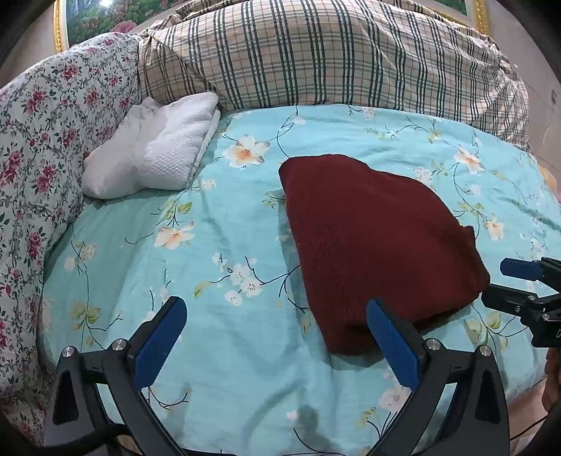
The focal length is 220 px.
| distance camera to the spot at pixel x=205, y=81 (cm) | 45.8 |
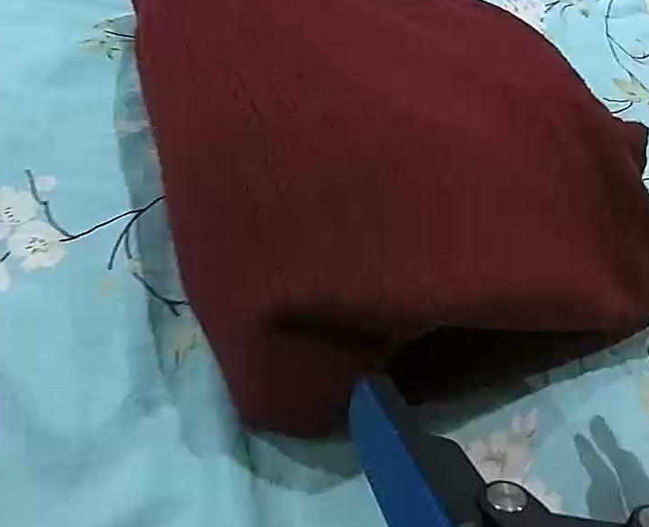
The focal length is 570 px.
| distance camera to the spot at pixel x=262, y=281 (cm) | 17.5 |
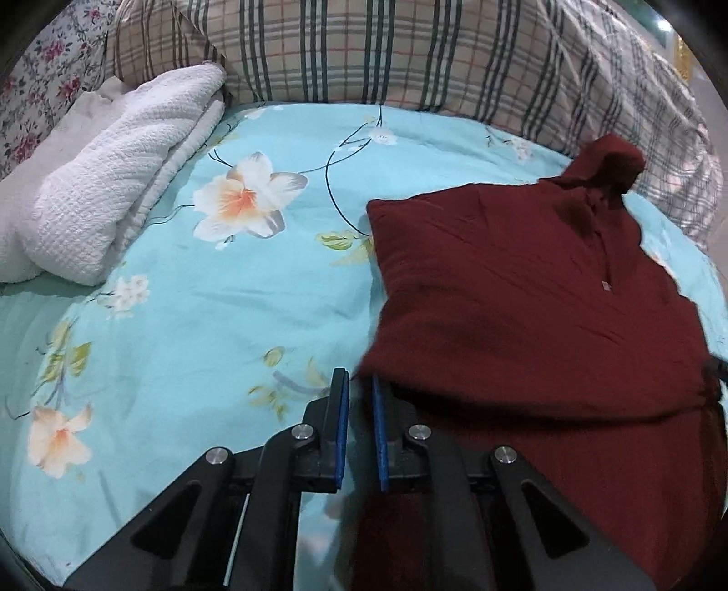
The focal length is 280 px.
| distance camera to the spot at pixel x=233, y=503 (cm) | 5.9 |
